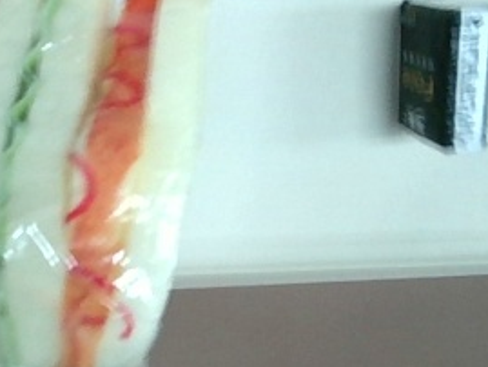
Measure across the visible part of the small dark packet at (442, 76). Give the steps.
Actual size: about 7.3 cm
Endpoints: (439, 147), (446, 4)
Apparent size = sqrt((446 - 439)^2 + (147 - 4)^2) = 143 px
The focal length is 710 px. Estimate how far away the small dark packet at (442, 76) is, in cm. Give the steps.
Distance = focal length * actual size / apparent size = 710 * 7.3 / 143 = 36.2 cm
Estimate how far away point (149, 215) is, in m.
0.132
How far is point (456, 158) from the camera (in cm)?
42.0
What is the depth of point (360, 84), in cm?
40.3
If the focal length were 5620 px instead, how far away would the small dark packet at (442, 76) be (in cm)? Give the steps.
Distance = focal length * actual size / apparent size = 5620 * 7.3 / 143 = 286.9 cm
